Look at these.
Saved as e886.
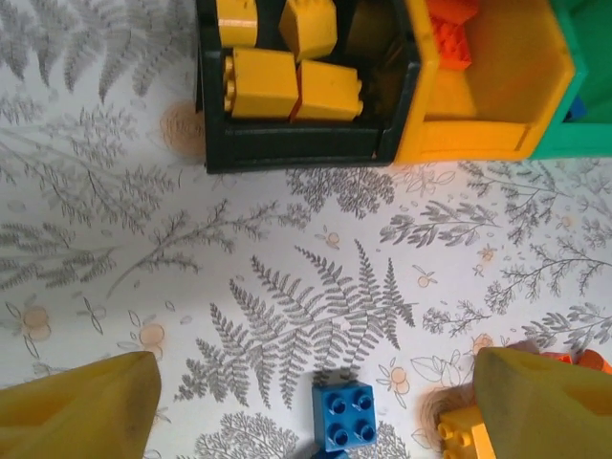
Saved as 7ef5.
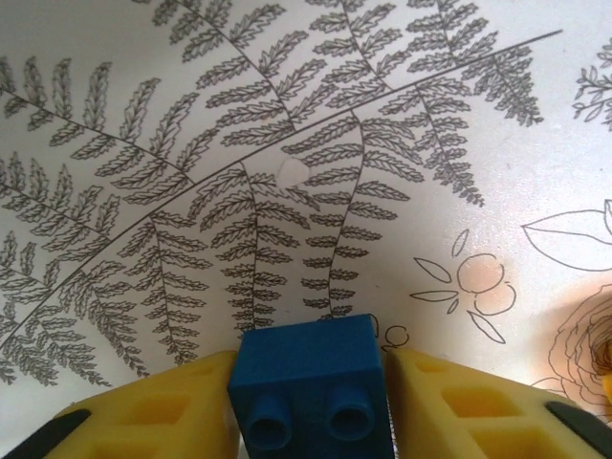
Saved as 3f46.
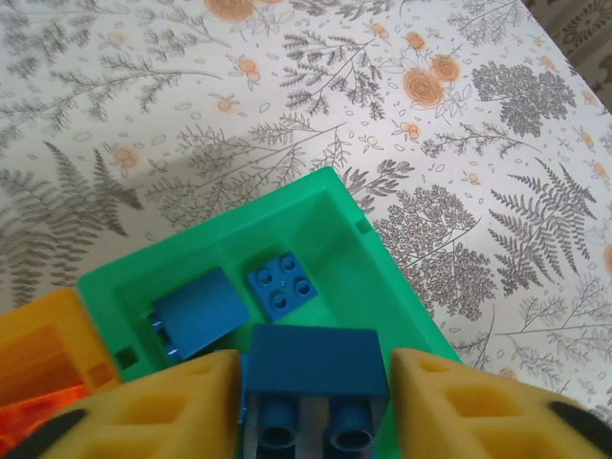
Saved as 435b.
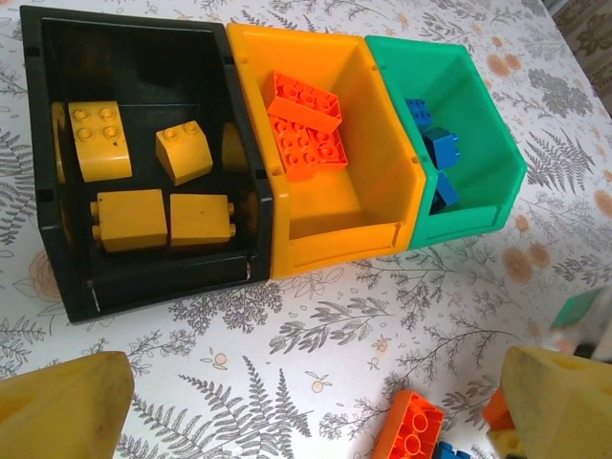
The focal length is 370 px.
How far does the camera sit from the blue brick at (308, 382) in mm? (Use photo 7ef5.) I'd say 75 mm.
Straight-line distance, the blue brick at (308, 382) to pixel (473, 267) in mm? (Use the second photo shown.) approx 45 mm
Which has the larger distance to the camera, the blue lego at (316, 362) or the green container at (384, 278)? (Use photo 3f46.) The green container is farther.
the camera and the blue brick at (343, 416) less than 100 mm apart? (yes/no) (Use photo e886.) no
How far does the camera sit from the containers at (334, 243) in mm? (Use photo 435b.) It's about 272 mm away.
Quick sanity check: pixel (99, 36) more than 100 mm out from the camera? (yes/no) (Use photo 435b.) yes
